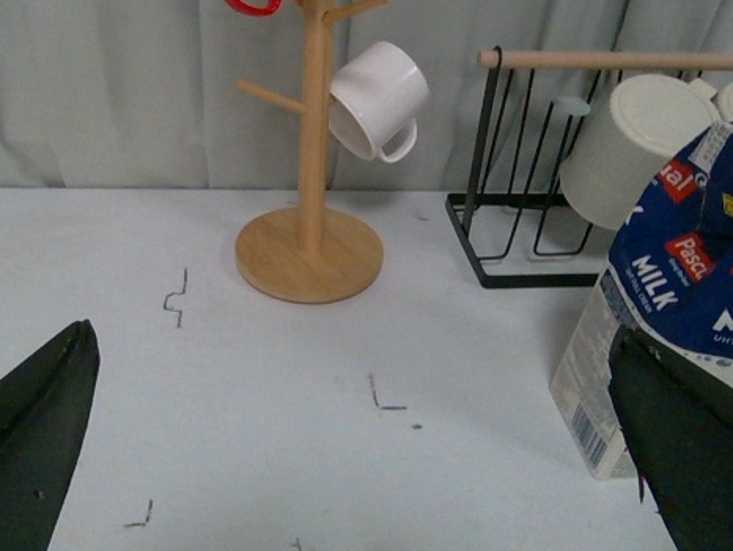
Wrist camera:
Measured at the fingertips, my distance to the milk seen at (694, 312) is 26.1 cm.
